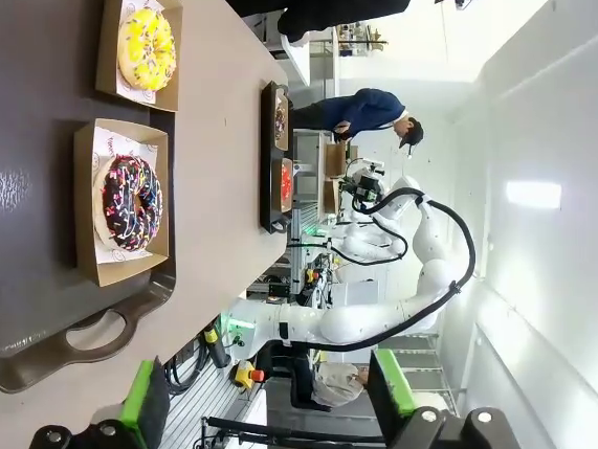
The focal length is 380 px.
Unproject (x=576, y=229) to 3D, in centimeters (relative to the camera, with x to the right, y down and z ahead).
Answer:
(205.4, 2.1, 228.5)

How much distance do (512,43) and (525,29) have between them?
1.060ft

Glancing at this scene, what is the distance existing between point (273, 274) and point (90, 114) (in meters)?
2.529

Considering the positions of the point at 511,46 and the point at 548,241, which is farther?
the point at 511,46

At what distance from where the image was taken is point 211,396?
3.261 ft

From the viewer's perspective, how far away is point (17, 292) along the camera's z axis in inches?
9.14

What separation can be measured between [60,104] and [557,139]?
3.328 meters

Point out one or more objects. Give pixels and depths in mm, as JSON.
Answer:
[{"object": "sprinkled donut", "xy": [130, 200], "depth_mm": 331}]

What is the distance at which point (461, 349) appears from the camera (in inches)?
181.64

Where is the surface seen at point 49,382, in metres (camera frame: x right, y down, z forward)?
(-0.215, 0.136, 0.258)

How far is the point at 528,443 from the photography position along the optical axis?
234.3cm

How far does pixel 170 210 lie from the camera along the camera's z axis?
1.458 ft

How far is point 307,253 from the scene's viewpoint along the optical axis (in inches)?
111.36

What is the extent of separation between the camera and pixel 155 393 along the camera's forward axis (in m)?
0.113

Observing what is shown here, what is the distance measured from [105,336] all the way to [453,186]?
503.2cm

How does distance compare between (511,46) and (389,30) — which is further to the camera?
(389,30)

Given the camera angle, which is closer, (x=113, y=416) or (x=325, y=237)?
(x=113, y=416)

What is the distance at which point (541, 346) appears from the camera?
2552 millimetres
